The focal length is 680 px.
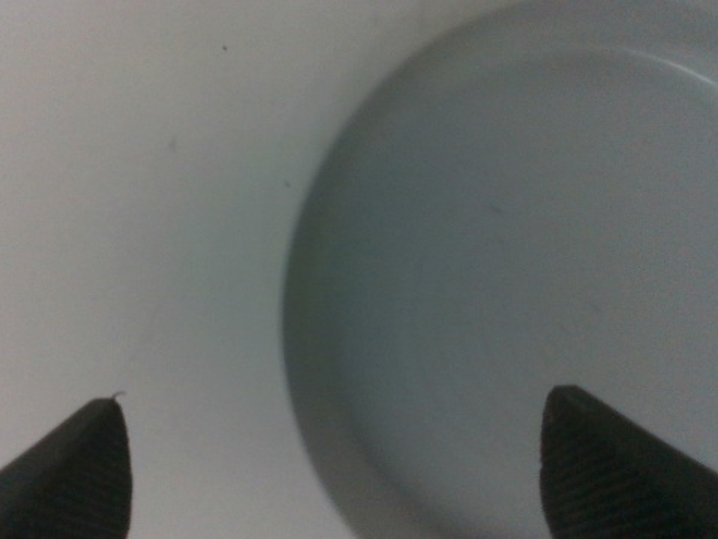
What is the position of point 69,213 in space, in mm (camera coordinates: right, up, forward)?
(-87, 17, 199)

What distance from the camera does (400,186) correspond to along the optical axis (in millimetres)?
208

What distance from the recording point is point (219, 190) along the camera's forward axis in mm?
203

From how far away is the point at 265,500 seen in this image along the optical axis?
20.5 centimetres

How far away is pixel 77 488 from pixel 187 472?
4.53 inches

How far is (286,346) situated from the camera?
20.4cm

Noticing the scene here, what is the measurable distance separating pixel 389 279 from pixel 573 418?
0.11 m

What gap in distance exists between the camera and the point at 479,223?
210mm

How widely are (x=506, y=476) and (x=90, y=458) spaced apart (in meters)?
0.15

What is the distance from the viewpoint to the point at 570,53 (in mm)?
212

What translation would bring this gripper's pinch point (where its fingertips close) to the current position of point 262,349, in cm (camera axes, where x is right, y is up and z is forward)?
(-2.5, 0.7, 8.6)

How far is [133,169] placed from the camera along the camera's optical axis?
7.90 inches

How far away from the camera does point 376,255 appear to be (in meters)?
0.21

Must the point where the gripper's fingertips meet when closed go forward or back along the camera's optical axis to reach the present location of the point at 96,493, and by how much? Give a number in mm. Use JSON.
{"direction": "back", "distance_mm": 19}

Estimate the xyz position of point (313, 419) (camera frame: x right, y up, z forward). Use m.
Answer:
(-0.014, -0.046, 0.204)

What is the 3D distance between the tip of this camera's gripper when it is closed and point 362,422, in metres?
0.09

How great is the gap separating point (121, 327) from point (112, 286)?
13mm

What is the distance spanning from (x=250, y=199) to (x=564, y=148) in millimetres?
97

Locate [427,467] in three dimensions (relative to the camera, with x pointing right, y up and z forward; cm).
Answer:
(2.1, -6.1, 21.0)

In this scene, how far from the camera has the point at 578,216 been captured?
0.21 m

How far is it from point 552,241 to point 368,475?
0.296 feet

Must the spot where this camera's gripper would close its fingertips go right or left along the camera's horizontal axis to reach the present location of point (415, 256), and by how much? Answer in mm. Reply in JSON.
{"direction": "right", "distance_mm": 21}
